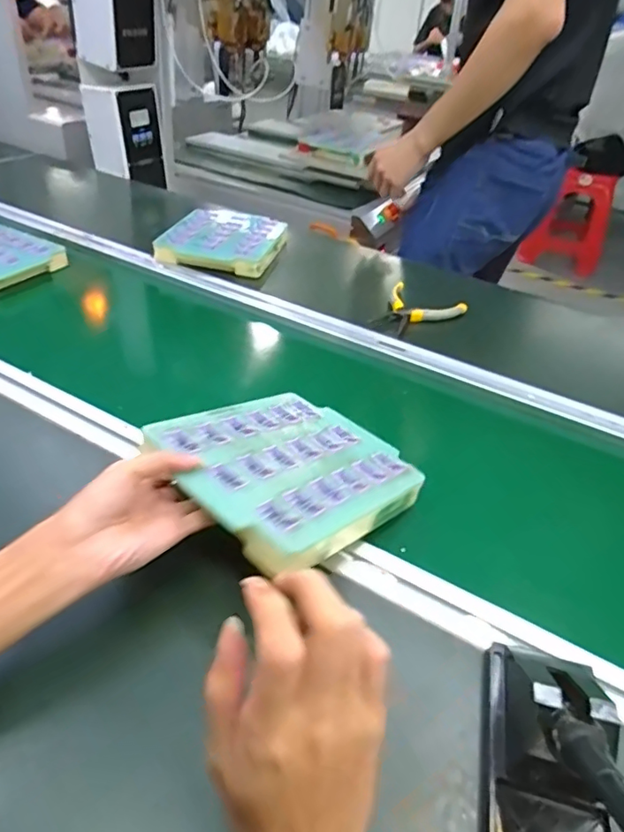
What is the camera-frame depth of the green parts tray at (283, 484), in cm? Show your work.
Opposite edges: (144, 427), (423, 482)
True size across the line of sight ≈ 25.1 cm
Apparent size = √((423 − 144)² + (482 − 427)²) = 284 px
Focal length ≈ 560 px
Depth = focal length × true size / apparent size = 560 × 25.1 / 284 = 49.5 cm
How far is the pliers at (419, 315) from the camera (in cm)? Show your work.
Opposite edges: (392, 289), (466, 314)
True size across the line of sight ≈ 11.6 cm
Apparent size = √((466 − 392)² + (314 − 289)²) = 78 px
Depth = focal length × true size / apparent size = 560 × 11.6 / 78 = 83.3 cm
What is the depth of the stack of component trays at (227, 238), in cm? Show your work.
Opposite edges: (165, 231), (280, 251)
True size across the line of sight ≈ 20.4 cm
Apparent size = √((280 − 165)² + (251 − 231)²) = 117 px
Depth = focal length × true size / apparent size = 560 × 20.4 / 117 = 97.6 cm
